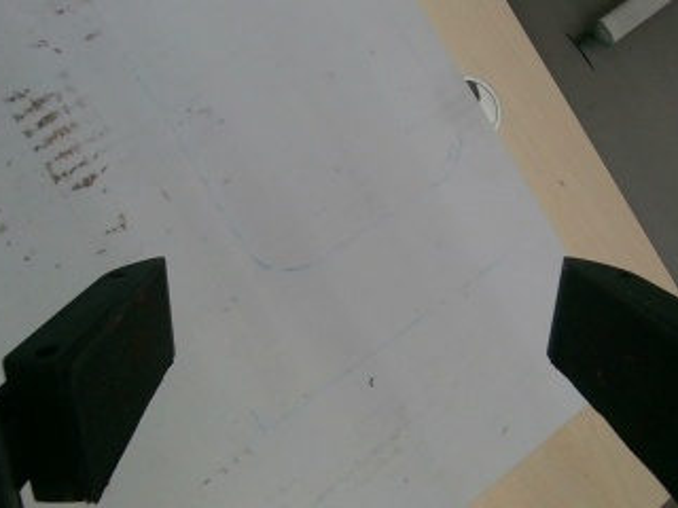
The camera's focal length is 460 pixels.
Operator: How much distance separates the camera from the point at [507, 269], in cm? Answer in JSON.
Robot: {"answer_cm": 34.2}
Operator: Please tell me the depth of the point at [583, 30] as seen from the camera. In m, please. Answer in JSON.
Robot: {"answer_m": 1.205}
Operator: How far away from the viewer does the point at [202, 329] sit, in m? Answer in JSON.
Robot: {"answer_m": 0.285}
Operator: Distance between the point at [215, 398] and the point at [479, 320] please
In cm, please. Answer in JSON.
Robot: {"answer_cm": 18.9}
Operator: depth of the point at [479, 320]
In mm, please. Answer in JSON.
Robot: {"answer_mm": 333}
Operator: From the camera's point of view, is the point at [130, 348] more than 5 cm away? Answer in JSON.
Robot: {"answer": true}
